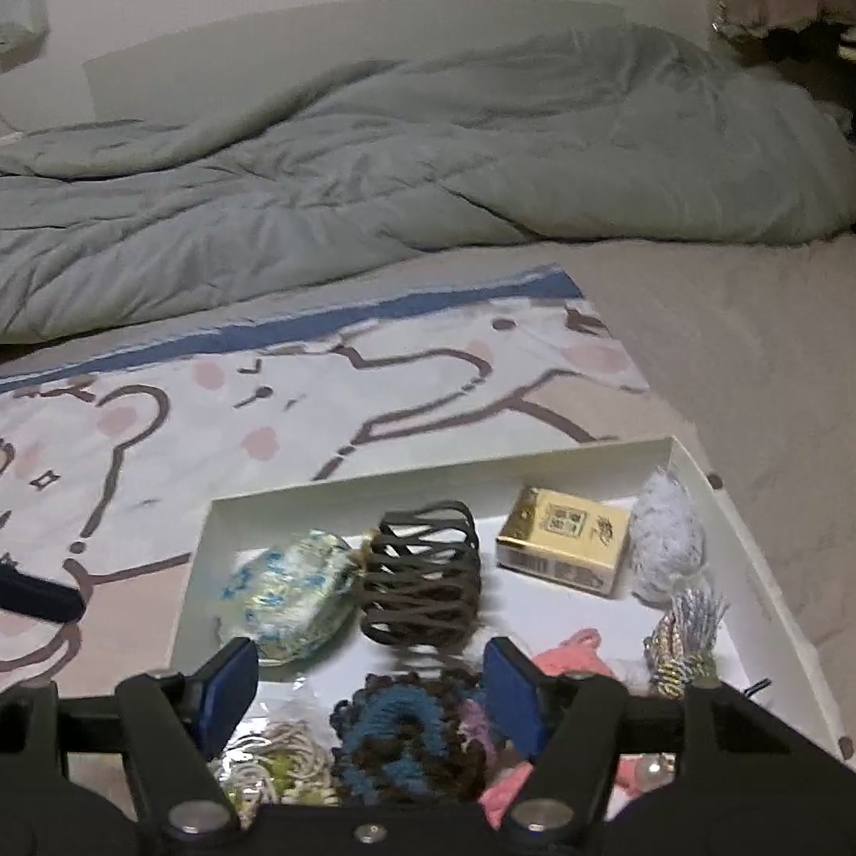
Operator: The cartoon-print cloth at pixel (144, 462) lands on which side, left or right, if the image is flipped top-to-bottom?
Robot: left
Operator: Which side of the dark lattice hair clip at pixel (426, 579), left or right in the image, would need padding to protect it from a sideways knock against the pale fluffy ball at pixel (670, 540)?
Robot: right
Operator: Would a right-to-left scan of this photo reach the dark lattice hair clip at pixel (426, 579) before the floral pouch at pixel (285, 595)?
Robot: yes
